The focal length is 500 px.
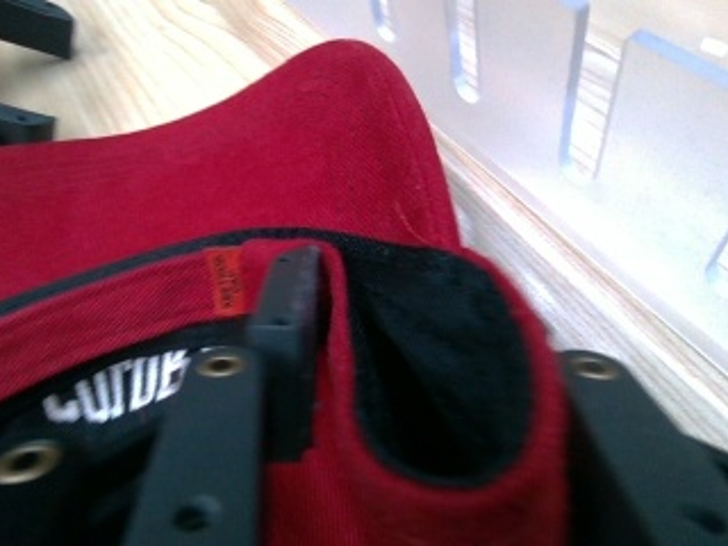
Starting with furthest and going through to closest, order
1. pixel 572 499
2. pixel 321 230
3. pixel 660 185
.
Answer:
pixel 321 230
pixel 660 185
pixel 572 499

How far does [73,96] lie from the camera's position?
8.66 inches

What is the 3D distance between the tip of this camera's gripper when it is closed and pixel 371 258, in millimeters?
11

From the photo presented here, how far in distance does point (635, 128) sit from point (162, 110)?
0.179 metres

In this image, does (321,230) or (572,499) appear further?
(321,230)

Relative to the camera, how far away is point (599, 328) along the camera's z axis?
0.131 meters

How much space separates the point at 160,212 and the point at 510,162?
113 mm

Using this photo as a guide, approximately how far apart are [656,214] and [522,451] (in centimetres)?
6.8

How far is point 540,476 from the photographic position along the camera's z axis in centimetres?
6.3

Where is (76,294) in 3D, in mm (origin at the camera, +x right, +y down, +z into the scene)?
(-70, 5, 117)

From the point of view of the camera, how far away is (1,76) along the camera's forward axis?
237 millimetres

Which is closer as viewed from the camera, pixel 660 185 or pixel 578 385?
pixel 578 385

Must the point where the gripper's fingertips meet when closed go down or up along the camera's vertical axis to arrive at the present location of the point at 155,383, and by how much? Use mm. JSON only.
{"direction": "down", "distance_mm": 21}

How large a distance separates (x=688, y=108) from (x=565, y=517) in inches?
2.69

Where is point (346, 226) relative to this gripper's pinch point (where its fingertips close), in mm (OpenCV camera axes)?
(-8, -20, 30)

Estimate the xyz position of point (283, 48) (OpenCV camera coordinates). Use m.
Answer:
(-0.035, -0.096, 0.209)

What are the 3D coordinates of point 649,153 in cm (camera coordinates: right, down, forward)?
(5.5, -2.3, 9.8)

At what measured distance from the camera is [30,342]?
112 mm

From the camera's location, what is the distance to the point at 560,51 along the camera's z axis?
0.336 ft

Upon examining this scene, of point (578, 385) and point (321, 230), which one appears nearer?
point (578, 385)

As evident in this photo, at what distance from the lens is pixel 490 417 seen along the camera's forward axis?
0.076 meters

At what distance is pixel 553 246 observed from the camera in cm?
14.4

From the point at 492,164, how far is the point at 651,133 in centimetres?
6.2

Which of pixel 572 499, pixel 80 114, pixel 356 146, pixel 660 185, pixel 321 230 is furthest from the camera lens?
pixel 80 114

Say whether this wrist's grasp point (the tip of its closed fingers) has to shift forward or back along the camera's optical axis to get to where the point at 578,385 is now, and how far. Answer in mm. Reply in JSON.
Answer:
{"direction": "back", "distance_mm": 40}

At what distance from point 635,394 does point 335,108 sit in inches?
4.98

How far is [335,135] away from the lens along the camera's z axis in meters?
0.162
